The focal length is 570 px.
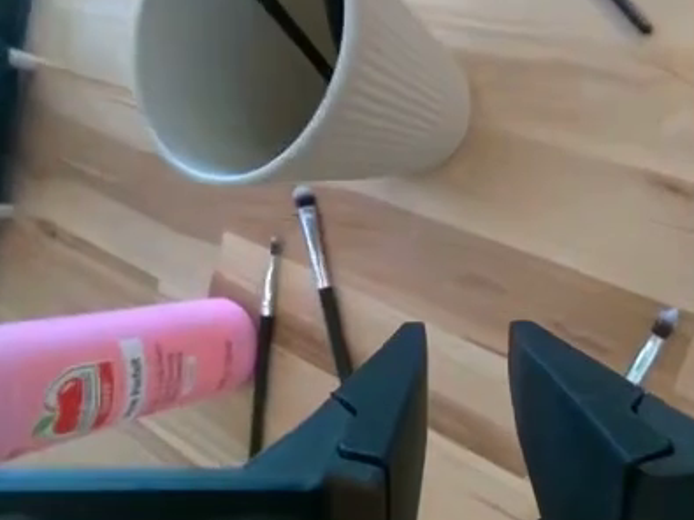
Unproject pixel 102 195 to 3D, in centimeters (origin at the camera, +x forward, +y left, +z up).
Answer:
(37.4, 15.0, 4.0)

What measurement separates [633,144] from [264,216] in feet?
0.592

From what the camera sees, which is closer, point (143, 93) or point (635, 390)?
point (635, 390)

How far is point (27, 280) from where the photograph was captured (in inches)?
16.69

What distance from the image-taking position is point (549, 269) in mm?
217

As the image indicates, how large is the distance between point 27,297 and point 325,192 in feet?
0.862

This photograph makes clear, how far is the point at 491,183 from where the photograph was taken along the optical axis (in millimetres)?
230

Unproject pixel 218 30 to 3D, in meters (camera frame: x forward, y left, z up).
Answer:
(0.188, 0.041, 0.074)

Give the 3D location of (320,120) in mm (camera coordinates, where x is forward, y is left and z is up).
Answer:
(142, 6, 35)

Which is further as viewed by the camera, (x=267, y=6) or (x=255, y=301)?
(x=255, y=301)

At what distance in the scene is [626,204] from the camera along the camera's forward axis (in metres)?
0.200

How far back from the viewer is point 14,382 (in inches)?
8.24

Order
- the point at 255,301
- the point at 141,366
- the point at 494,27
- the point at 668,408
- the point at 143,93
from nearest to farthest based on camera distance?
1. the point at 668,408
2. the point at 143,93
3. the point at 494,27
4. the point at 141,366
5. the point at 255,301

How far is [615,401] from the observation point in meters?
0.067

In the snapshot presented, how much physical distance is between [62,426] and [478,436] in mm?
160

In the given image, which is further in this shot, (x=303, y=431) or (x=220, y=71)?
(x=220, y=71)

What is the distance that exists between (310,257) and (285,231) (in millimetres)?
23

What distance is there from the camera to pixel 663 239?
19.3 cm

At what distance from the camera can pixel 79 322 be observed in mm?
242

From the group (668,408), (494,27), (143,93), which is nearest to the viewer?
(668,408)

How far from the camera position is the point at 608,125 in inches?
7.97

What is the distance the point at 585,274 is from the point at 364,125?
0.108m

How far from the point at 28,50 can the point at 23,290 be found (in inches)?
6.52
